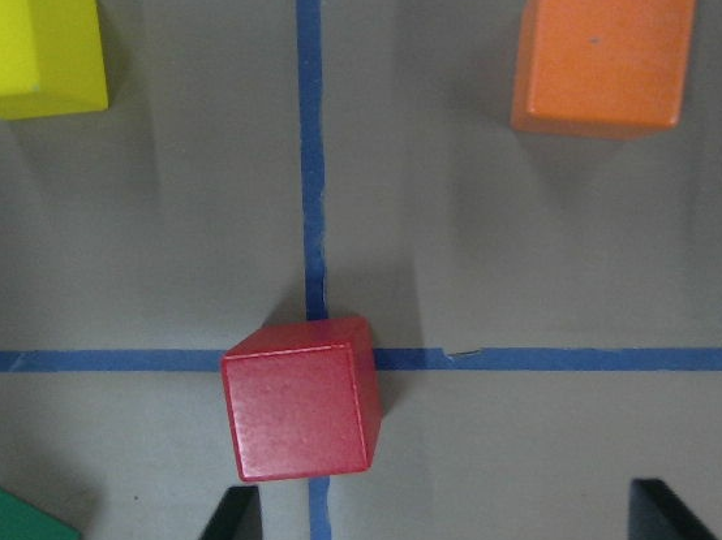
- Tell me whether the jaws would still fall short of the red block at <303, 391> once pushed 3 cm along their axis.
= Yes
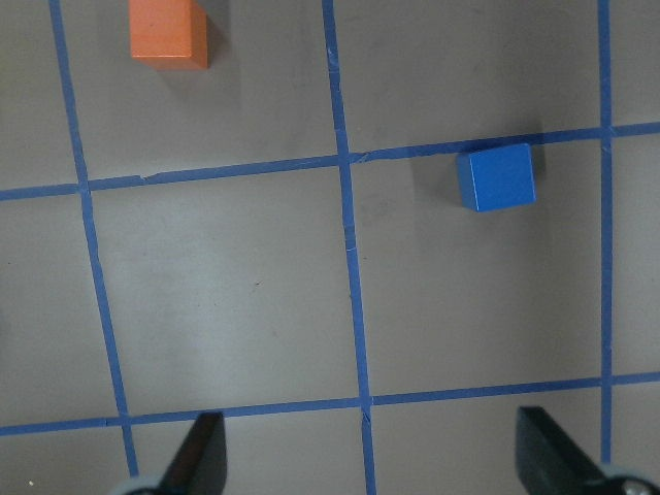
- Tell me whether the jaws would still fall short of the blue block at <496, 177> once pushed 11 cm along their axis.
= Yes
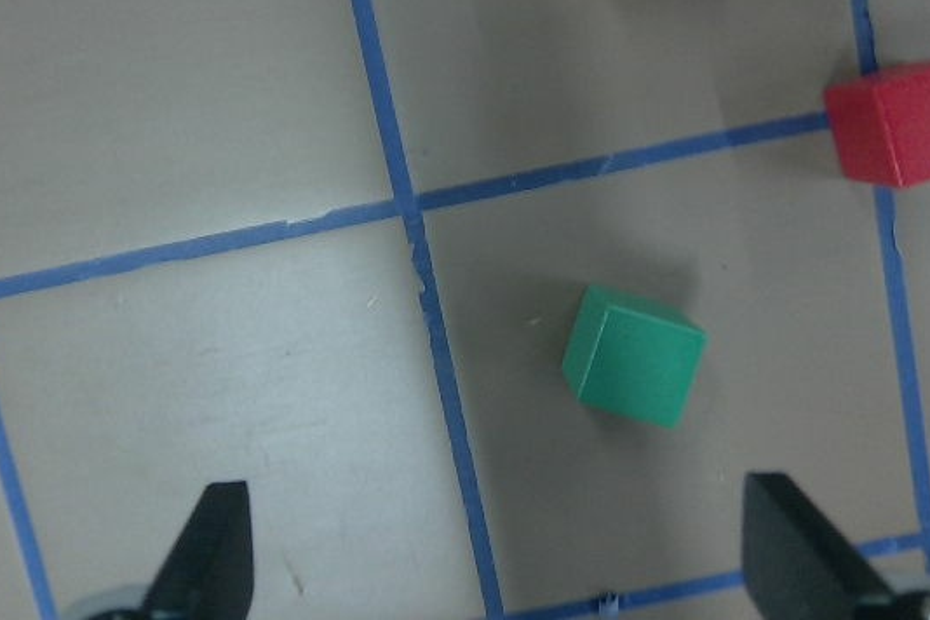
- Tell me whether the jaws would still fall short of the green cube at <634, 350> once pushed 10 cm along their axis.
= Yes
